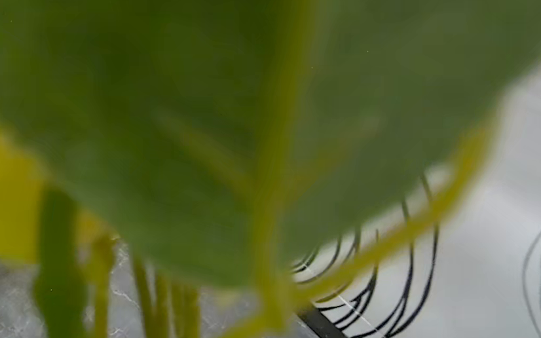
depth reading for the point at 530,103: 0.292 m.
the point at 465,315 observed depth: 0.359 m.
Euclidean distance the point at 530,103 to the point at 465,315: 0.152 m.
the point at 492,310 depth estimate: 0.345 m.
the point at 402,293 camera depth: 0.386 m.
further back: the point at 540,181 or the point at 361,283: The point at 361,283.
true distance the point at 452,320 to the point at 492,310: 0.030 m.
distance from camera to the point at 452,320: 0.365 m.
